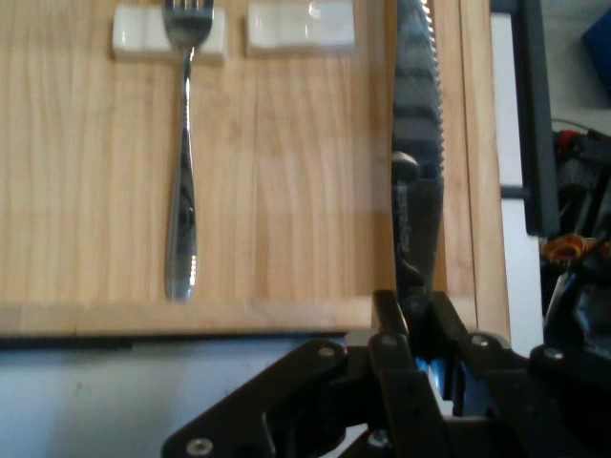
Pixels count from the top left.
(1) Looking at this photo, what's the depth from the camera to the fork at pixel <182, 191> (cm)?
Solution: That's 38.5 cm.
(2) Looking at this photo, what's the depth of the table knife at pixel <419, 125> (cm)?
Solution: That's 17.0 cm.
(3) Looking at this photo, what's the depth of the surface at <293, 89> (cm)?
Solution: That's 40.4 cm.
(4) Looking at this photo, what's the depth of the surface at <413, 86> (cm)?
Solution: That's 16.8 cm.
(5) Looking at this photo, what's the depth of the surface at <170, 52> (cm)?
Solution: That's 38.6 cm.
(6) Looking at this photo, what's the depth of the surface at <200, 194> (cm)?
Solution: That's 38.8 cm.
